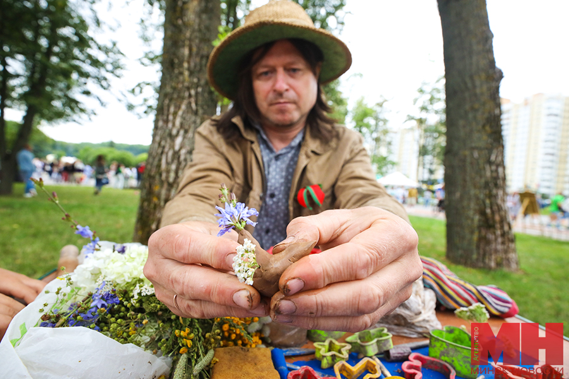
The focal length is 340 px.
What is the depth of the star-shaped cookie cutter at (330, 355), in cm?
45.6
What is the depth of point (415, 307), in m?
0.54
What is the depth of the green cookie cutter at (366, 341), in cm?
47.5
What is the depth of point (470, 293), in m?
0.61
